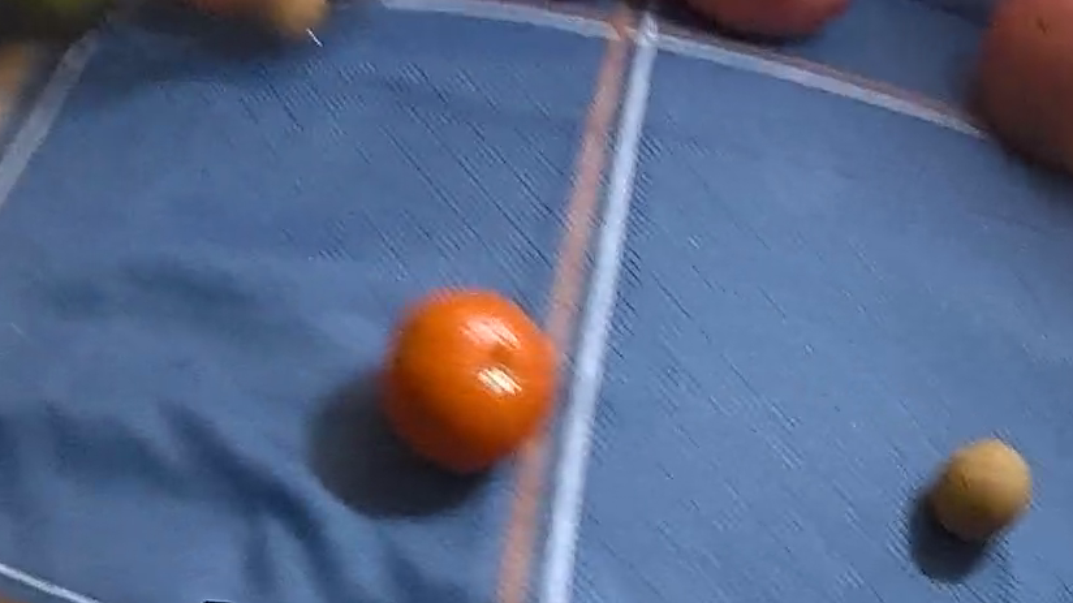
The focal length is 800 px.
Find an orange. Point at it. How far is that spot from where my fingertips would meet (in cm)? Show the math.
Where the fingertips would meet: pixel (585, 581), depth ≈ 13.1 cm
Orange: pixel (469, 378), depth ≈ 16.3 cm
Ahead = object depth - fingertip depth = 16.3 - 13.1 = 3.2 cm
Right of the fingertips ≈ -2.4 cm
Down from the fingertips ≈ -3.4 cm
Total distance = √(ahead² + right² + down²) = √(3.2² + (-2.4)² + (-3.4)²) = 5.2 cm
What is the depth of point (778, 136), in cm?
24.6
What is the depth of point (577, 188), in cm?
22.4
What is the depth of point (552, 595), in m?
0.173
